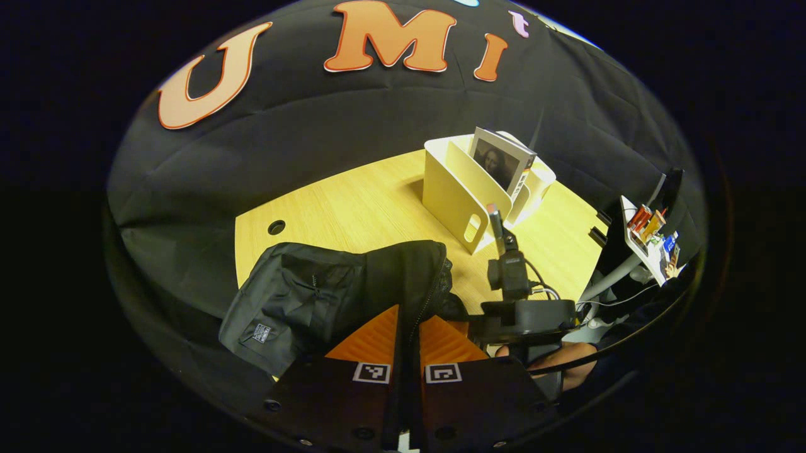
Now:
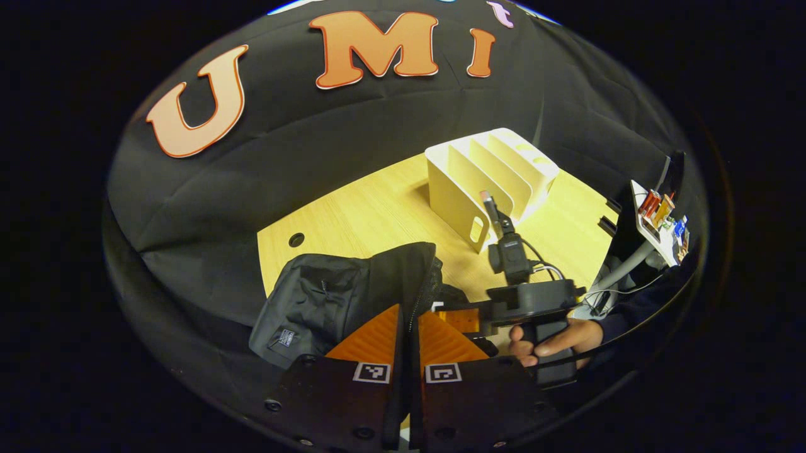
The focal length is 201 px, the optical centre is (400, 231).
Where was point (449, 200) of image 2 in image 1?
[444, 197]
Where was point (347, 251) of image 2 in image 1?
[330, 243]
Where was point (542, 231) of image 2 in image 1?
[535, 236]
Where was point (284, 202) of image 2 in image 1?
[269, 187]
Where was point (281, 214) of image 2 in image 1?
[265, 199]
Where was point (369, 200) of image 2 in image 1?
[358, 192]
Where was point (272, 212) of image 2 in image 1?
[255, 196]
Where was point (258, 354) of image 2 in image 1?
[229, 349]
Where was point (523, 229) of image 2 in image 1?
[518, 234]
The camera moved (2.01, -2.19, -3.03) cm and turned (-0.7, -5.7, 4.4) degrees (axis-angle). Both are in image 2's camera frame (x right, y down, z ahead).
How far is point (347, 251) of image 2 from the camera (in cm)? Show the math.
Same point in image 1: (330, 243)
Lens distortion: small
With the camera's turn undone = (330, 243) rotated by (0.7, 5.7, -4.4) degrees = (353, 245)
Shift in x = 353 - 347 = 6 px, too small to triangulate
Depth by eye: about 50.3 cm
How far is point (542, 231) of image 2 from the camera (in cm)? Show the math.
Same point in image 1: (535, 236)
Lens distortion: too large to triangulate
Depth by eye: about 47.4 cm
